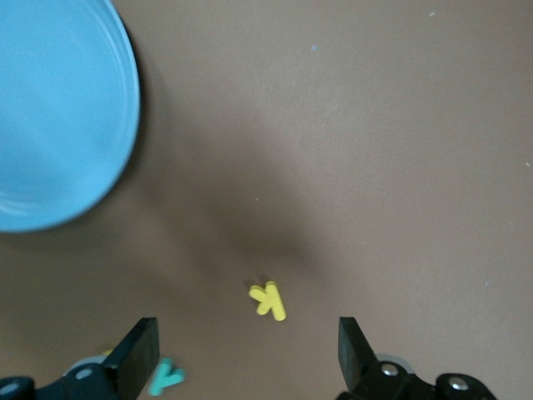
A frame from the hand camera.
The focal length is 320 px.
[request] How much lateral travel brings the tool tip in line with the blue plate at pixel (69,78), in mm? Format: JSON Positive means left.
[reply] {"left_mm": 133}
